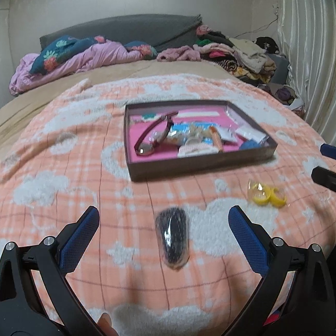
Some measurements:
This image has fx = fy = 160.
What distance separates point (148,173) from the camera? 9.6 inches
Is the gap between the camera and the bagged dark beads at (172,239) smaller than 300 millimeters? yes
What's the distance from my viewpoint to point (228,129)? 14.6 inches
